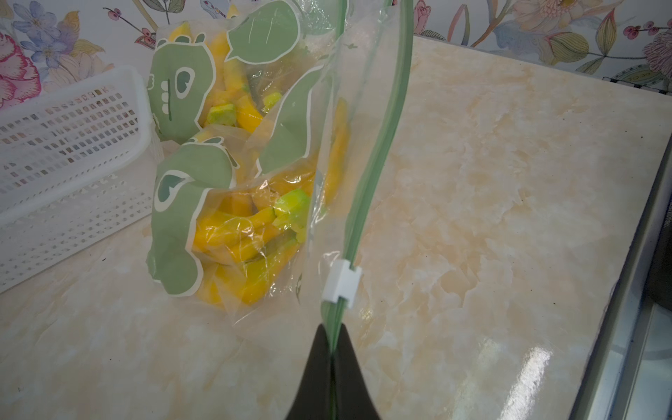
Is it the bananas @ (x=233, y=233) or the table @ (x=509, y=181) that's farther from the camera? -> the table
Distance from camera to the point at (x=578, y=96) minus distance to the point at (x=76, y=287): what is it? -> approximately 0.068 m
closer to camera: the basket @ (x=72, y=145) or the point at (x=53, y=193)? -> the point at (x=53, y=193)
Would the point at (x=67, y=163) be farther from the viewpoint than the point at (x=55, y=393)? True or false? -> true
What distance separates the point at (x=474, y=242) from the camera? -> approximately 0.260 m
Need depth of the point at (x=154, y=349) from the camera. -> approximately 0.243 m
